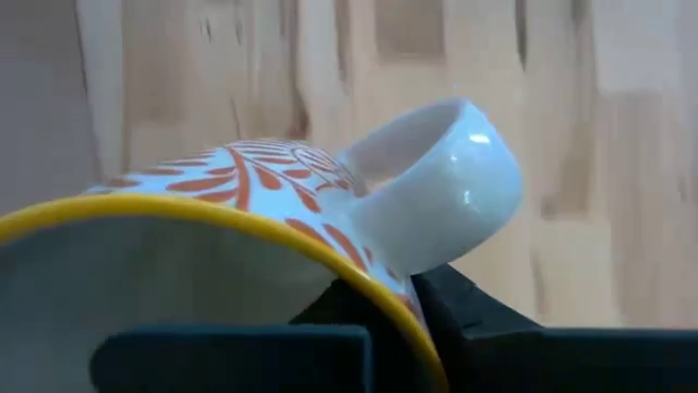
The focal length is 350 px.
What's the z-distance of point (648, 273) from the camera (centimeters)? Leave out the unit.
20.8
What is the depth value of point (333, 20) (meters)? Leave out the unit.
0.238
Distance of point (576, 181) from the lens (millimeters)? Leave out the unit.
216
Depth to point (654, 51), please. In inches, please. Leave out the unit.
8.5
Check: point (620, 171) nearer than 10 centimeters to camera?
no
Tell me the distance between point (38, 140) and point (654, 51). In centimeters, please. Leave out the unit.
41.5
